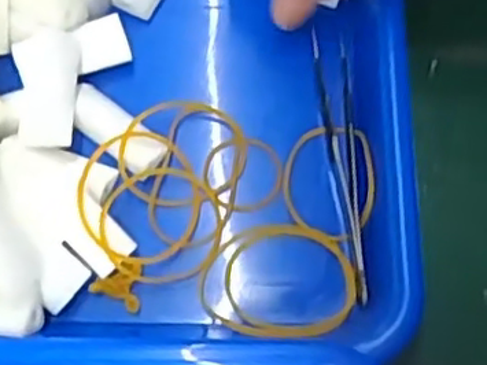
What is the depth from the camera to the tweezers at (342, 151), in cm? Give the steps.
Edge pixels: (311, 30), (363, 304)
Physical span across the view ≈ 11.3 cm
Span in the image = √((363 − 311)² + (304 − 30)²) = 279 px
Focal length ≈ 800 px
Distance from the camera = focal length × physical span / span in the image = 800 × 11.3 / 279 = 32.4 cm
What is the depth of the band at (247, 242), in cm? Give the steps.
Edge pixels: (199, 281), (356, 281)
Physical span across the view ≈ 6.1 cm
Span in the image = 356 − 199 = 157 px
Distance from the camera = focal length × physical span / span in the image = 800 × 6.1 / 157 = 31.1 cm
